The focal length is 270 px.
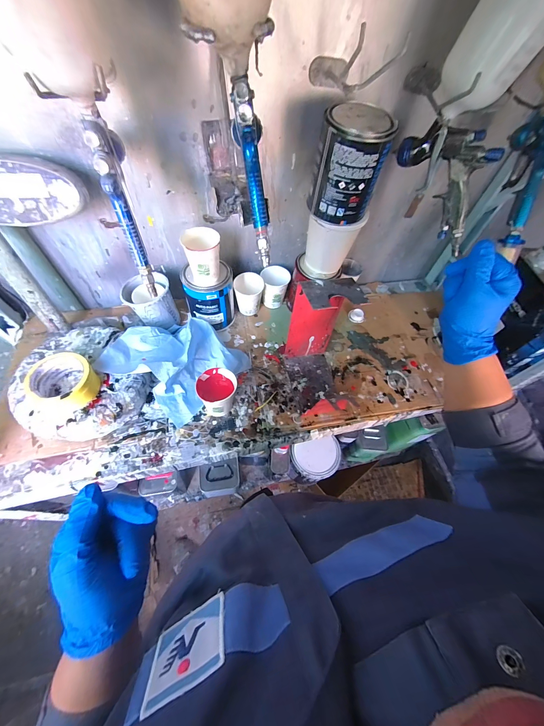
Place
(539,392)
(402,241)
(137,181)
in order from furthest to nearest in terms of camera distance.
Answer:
1. (539,392)
2. (402,241)
3. (137,181)

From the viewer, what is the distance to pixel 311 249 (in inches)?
22.39

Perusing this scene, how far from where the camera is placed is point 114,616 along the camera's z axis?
0.726 ft

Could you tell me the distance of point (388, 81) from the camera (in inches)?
17.04

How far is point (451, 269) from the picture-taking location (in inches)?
12.85

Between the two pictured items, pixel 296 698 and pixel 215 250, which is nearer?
pixel 296 698

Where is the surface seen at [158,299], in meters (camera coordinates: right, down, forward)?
(-0.231, -0.129, 0.548)

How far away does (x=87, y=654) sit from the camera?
0.698 feet

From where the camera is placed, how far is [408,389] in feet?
2.046

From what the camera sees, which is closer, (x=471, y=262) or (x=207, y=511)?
(x=471, y=262)

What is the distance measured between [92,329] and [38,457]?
0.832ft

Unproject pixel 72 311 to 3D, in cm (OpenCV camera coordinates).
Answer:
(-46.0, -11.7, 62.1)

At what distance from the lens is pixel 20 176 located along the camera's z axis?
1.224ft

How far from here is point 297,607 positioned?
0.735 feet

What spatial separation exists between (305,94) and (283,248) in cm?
26.5

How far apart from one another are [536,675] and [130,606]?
0.927 feet

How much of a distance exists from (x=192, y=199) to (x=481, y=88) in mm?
460

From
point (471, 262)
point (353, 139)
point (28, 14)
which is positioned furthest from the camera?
point (353, 139)

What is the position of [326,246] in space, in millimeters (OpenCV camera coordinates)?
(109, -232, 537)

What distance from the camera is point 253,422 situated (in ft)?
1.786

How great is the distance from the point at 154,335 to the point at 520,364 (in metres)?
0.756

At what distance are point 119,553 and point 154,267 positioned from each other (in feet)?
1.801

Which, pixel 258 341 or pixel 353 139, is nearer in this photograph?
pixel 353 139
